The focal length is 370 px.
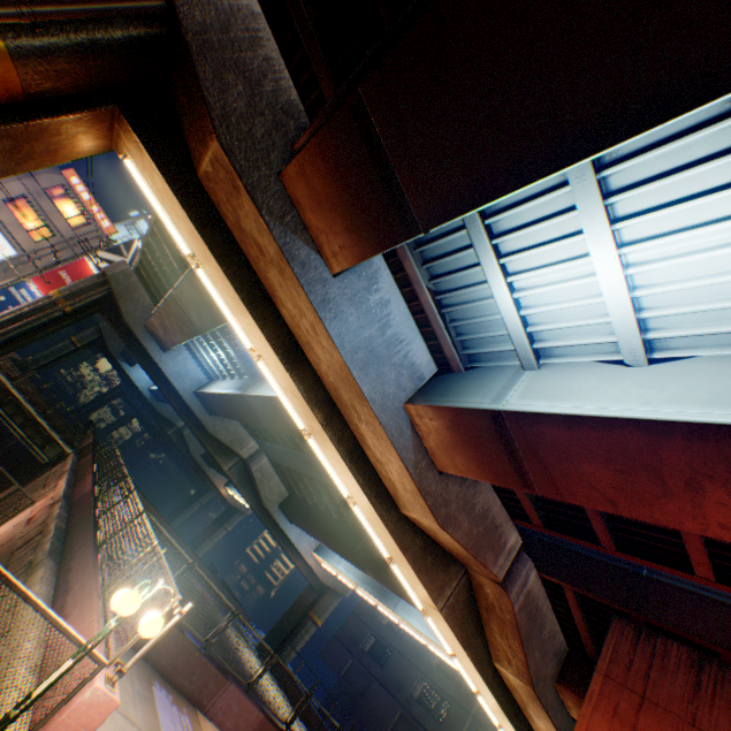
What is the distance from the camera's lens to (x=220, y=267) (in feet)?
25.1

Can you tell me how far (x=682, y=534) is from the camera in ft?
23.6

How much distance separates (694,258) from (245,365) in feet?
60.2

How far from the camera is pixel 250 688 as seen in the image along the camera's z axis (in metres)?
11.9

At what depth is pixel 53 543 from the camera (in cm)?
997

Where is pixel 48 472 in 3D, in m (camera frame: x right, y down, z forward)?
(-19.32, 6.53, 22.53)

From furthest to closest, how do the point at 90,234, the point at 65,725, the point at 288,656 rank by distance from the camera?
the point at 90,234
the point at 288,656
the point at 65,725

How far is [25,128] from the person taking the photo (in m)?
5.94

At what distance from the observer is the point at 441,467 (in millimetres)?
9126

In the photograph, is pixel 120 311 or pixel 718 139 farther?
pixel 120 311

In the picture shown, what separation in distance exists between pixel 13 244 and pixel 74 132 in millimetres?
33634

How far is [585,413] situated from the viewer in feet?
17.9

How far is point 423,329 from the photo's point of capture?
29.4ft

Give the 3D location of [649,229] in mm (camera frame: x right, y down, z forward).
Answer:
(3884, -1857, 5021)

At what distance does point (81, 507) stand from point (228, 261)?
1145cm

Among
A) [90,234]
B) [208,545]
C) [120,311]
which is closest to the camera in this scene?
[120,311]

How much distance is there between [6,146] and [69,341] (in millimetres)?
46885

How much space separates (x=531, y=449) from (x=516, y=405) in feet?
2.97

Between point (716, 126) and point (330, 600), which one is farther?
point (330, 600)

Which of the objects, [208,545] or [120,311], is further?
[208,545]

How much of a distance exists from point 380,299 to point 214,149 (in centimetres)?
420

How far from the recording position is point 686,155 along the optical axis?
14.4 ft

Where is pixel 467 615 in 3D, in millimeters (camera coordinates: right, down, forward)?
(3261, 7944, 11728)
